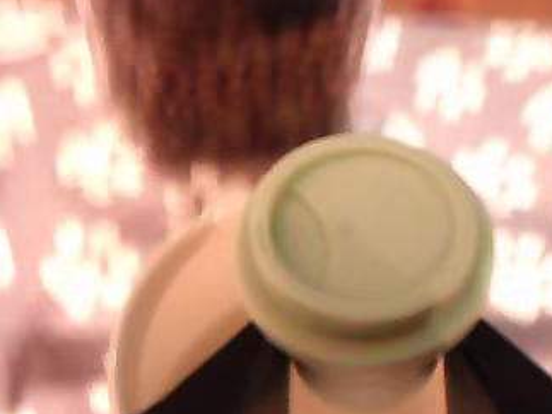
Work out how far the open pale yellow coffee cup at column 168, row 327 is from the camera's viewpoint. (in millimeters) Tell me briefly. Estimated at 190 mm.
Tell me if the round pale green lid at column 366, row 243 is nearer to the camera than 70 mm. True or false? false
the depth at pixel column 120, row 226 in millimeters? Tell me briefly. 271 mm, roughly.
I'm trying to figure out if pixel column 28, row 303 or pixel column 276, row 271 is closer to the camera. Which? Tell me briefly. Pixel column 276, row 271, I think.
